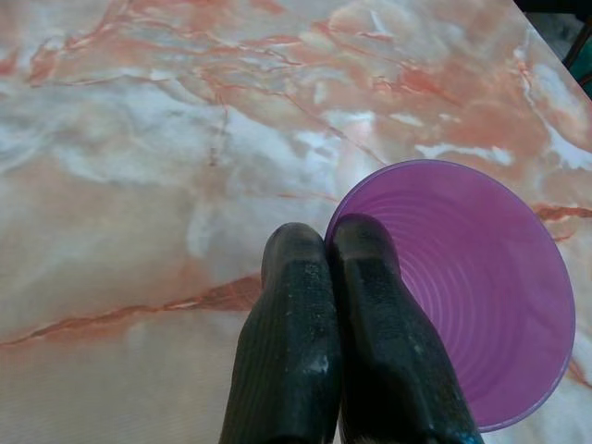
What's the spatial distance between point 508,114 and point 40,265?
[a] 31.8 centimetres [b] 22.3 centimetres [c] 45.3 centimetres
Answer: a
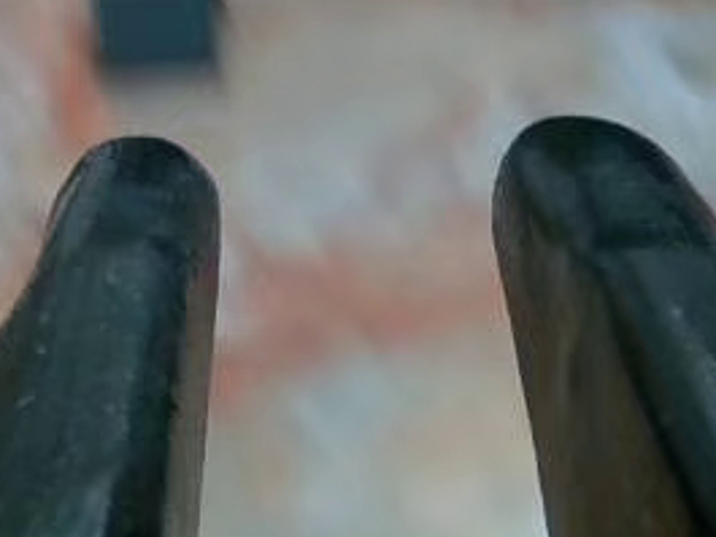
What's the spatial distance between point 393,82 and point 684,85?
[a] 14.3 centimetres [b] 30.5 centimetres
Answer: a
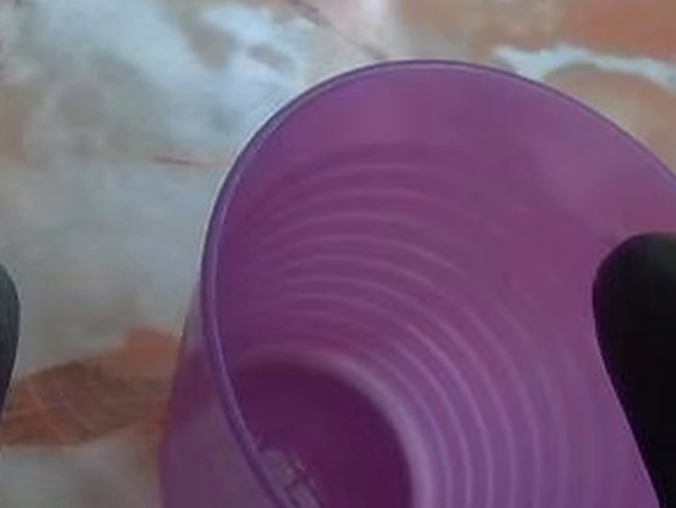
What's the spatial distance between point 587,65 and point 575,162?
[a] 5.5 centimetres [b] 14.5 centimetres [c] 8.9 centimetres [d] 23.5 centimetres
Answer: b
